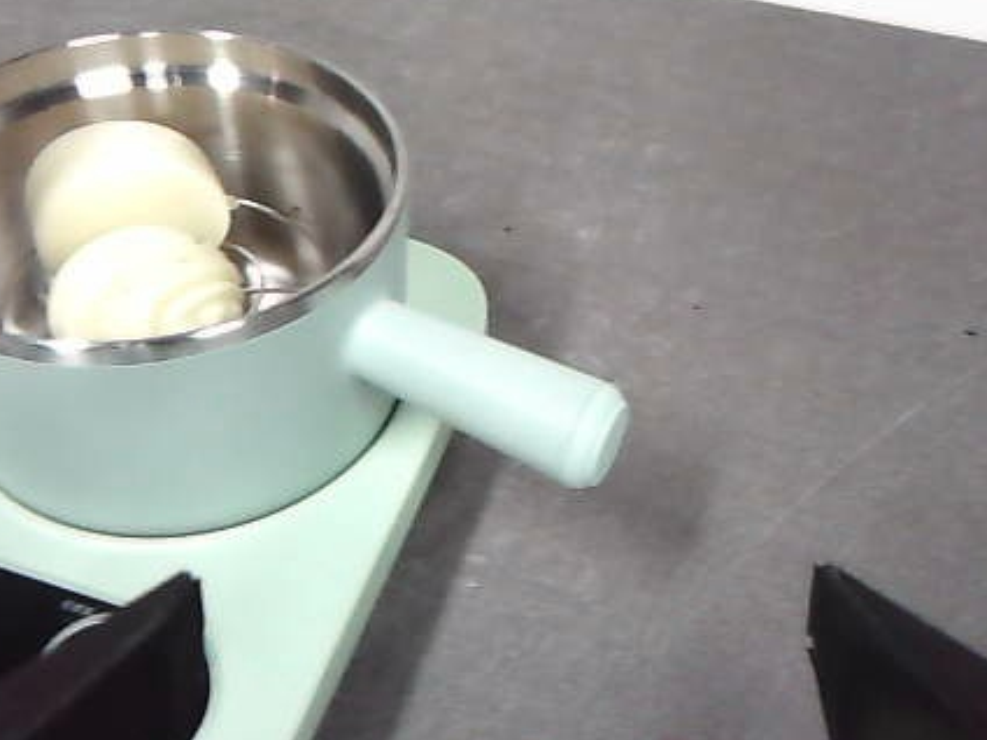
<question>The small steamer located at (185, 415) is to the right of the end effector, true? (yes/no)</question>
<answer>No.</answer>
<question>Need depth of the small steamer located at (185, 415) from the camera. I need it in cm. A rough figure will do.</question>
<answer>That's 29 cm.</answer>
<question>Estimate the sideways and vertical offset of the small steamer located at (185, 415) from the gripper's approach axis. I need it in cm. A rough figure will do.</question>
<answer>Move the gripper 9 cm left and 5 cm down.</answer>
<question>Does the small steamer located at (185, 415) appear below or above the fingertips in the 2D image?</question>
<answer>The small steamer located at (185, 415) appears above the fingertips in the 2D image.</answer>
